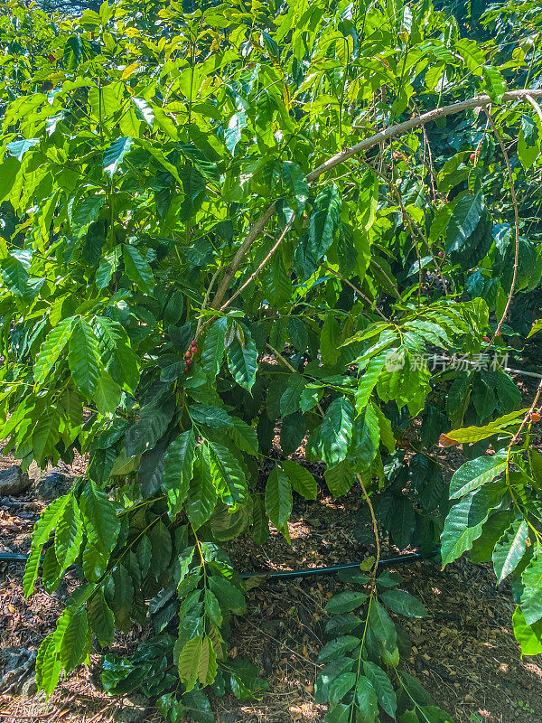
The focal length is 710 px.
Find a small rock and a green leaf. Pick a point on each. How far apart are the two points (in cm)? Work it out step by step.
Small rock: at (50, 482), depth: about 184.0 cm
Green leaf: at (41, 540), depth: about 104.8 cm
Gap in the image plane: about 23.7 cm
Depth gap = 184.0 - 104.8 = 79.2 cm
Total distance = sqrt(gap in the image plane^2 + depth gap^2) = sqrt(23.7^2 + 79.2^2) = 82.7 cm
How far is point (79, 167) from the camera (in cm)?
102.2
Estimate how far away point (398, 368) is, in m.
0.879
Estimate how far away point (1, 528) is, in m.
1.675
